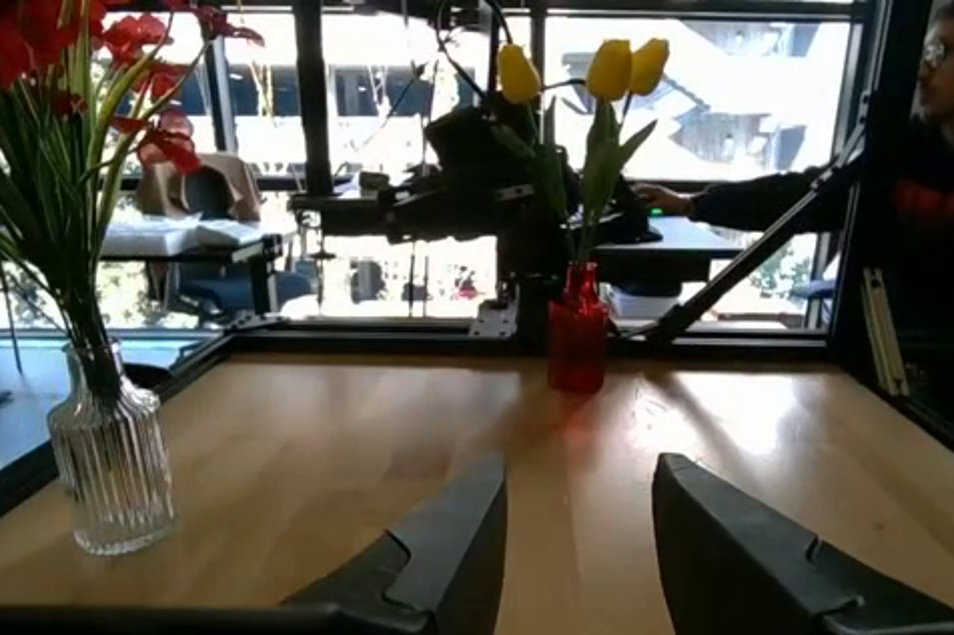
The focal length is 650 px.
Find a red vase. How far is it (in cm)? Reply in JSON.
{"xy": [578, 345], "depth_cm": 65.8}
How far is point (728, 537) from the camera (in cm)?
7.4
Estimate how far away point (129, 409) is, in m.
0.368
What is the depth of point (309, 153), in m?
1.084
